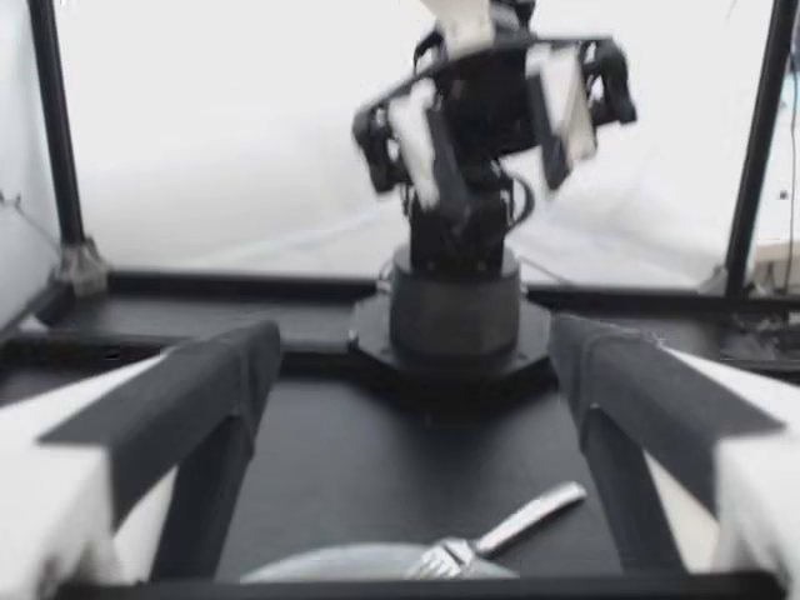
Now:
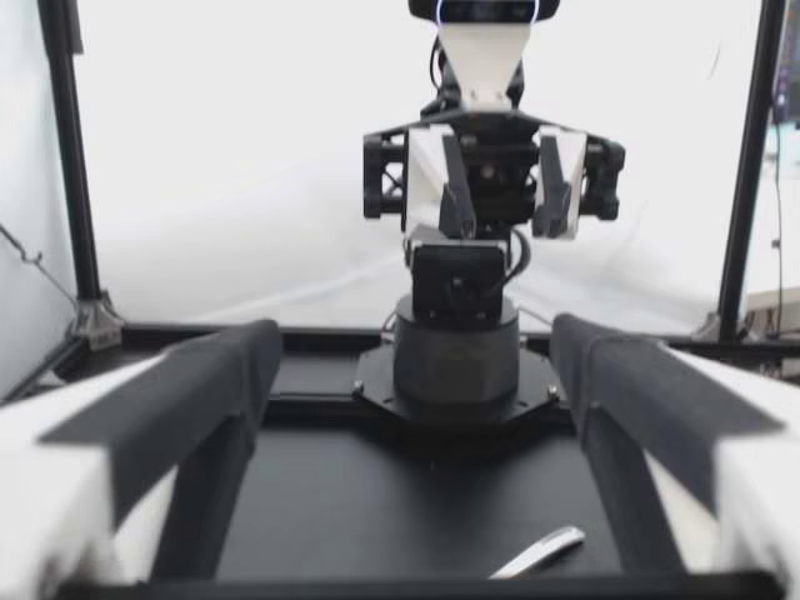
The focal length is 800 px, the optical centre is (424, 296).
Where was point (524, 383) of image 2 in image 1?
[524, 335]
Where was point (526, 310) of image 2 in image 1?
[528, 261]
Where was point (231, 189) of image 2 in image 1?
[221, 129]
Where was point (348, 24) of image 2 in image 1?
out of view
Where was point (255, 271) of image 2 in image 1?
[246, 216]
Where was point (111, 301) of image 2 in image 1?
[96, 246]
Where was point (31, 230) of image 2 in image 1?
[9, 170]
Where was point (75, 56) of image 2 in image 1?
out of view
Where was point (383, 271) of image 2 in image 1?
[379, 216]
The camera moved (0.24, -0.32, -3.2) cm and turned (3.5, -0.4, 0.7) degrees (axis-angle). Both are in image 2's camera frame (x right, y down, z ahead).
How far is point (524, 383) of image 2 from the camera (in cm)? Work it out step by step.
In image 1: (524, 335)
Lens distortion: small
With the camera's turn undone = (524, 335) rotated by (-3.5, 0.4, -0.7) degrees = (531, 383)
Parallax in x = 531 - 524 = 7 px, too small to triangulate
Depth ≈ 79.0 cm
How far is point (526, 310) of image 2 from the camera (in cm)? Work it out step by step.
In image 1: (528, 261)
Lens distortion: small
With the camera's turn undone = (528, 261) rotated by (-3.5, 0.4, -0.7) degrees = (533, 309)
Parallax in x = 533 - 526 = 7 px, too small to triangulate
Depth ≈ 103.5 cm
